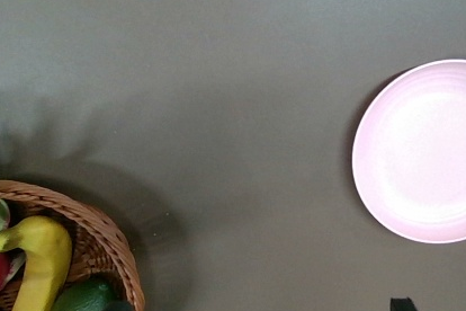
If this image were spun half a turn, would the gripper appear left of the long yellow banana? yes
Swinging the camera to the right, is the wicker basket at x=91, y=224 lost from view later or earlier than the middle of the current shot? earlier
